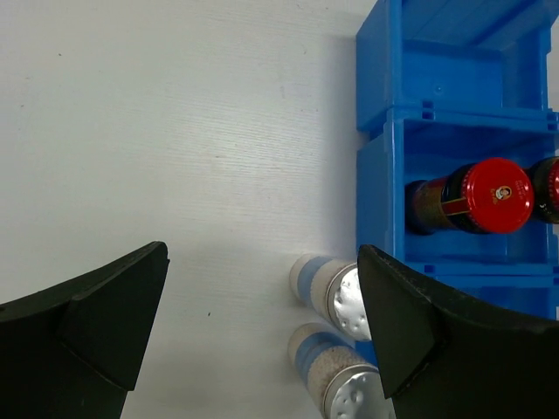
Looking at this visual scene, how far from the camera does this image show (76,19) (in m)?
0.381

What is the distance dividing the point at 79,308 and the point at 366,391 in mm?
228

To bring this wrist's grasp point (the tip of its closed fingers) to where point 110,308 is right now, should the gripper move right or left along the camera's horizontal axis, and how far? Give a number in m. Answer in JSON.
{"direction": "left", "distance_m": 0.043}

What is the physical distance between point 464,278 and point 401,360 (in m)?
0.253

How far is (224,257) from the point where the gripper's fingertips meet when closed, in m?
0.245

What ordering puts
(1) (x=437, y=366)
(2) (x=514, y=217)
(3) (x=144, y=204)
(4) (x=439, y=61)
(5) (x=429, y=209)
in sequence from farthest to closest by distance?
(4) (x=439, y=61) > (3) (x=144, y=204) > (5) (x=429, y=209) > (2) (x=514, y=217) > (1) (x=437, y=366)

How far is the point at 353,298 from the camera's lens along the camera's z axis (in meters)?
0.252

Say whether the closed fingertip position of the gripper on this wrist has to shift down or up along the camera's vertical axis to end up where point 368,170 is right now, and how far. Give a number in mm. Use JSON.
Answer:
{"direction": "up", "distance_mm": 63}

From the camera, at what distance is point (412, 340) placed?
3.49 inches

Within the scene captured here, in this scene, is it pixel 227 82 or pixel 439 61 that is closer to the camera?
pixel 227 82

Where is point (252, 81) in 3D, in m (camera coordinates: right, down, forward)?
(-0.024, -0.156, 0.407)

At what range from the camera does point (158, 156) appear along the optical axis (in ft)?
1.259

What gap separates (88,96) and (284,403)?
1.341 ft

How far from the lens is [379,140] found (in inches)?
13.68

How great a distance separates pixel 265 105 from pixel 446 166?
24.1cm

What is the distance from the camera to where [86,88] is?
37.7 cm

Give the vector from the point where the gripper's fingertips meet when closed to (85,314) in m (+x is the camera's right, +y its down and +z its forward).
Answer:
(-0.044, 0.010, -0.061)

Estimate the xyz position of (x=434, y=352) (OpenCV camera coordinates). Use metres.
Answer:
(0.036, 0.031, 0.076)

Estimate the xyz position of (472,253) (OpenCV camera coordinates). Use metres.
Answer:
(0.252, 0.052, 0.431)

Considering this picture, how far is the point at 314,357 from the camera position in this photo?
30.9 cm

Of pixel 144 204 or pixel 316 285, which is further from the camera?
pixel 144 204

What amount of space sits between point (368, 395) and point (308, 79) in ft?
1.122

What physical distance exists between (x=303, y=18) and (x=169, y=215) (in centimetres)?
29.1

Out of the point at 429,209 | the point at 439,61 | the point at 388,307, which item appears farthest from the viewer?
the point at 439,61

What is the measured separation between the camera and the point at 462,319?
0.221ft

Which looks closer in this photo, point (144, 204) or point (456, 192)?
point (456, 192)

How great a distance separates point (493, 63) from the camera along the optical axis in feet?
1.501
